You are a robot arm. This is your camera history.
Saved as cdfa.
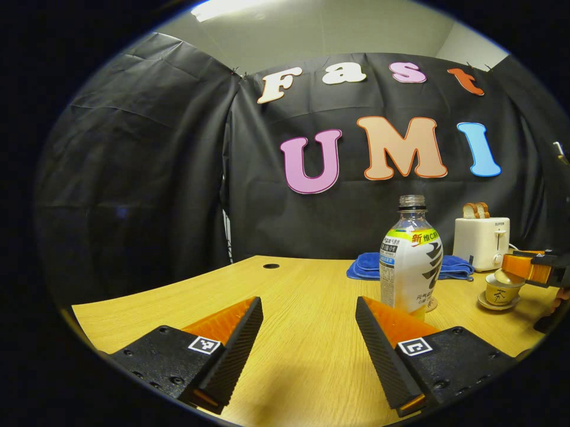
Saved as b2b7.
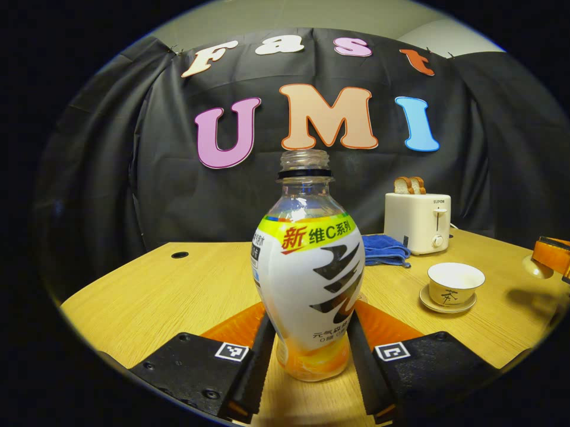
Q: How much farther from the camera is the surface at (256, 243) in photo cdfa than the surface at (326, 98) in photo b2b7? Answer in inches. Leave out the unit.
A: 12.3
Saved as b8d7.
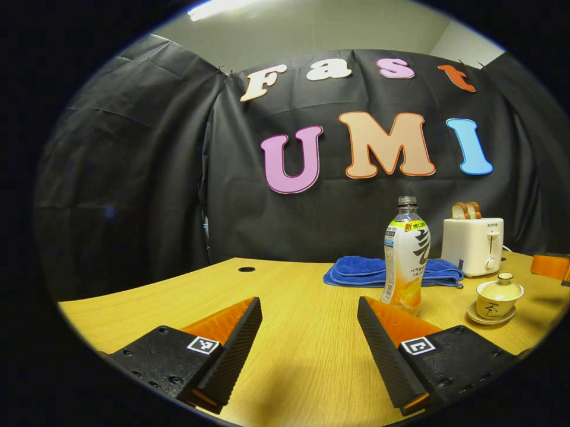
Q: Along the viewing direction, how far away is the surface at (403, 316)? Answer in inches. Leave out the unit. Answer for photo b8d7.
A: 3.7
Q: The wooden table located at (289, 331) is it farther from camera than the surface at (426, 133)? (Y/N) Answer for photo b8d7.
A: N
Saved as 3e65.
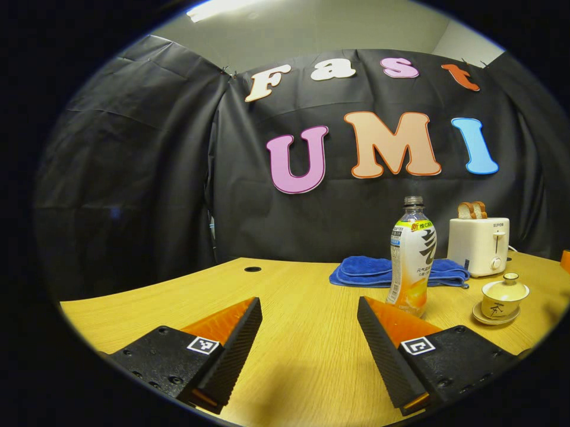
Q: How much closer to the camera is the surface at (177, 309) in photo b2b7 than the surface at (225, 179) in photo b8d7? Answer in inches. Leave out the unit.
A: 25.8
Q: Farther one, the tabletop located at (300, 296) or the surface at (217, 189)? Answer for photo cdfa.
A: surface at (217, 189)
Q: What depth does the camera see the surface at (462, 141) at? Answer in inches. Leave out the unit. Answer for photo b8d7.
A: 19.4
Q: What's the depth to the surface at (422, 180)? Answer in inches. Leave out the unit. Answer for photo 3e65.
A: 23.6
